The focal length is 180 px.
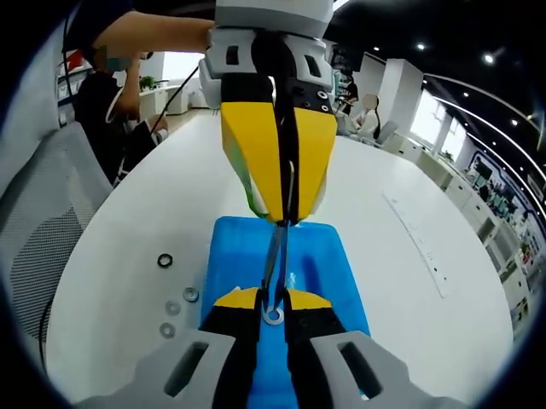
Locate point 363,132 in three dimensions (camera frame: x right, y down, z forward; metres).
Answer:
(1.073, -0.923, 1.871)

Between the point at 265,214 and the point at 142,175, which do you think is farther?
the point at 142,175

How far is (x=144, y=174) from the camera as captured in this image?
278 mm

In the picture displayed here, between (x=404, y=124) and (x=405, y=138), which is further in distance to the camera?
(x=404, y=124)

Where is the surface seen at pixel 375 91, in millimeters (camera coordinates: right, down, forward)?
(2373, -2770, 3125)

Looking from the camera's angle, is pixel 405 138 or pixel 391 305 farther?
pixel 405 138

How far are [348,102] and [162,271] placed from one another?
215.6cm

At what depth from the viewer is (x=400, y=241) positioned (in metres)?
0.269

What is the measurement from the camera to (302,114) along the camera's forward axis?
72mm

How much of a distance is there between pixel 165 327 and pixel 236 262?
10.6 cm

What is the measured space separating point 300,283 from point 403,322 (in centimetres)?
15.4

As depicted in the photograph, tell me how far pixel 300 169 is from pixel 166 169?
330 millimetres

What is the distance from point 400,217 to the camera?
1.082 feet

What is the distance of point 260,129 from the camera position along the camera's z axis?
6.6 centimetres

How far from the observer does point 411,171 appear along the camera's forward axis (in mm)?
665

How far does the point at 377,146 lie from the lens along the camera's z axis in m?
1.792

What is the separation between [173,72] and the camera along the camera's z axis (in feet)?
9.473

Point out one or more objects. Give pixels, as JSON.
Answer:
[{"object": "tweezers", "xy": [273, 256]}]
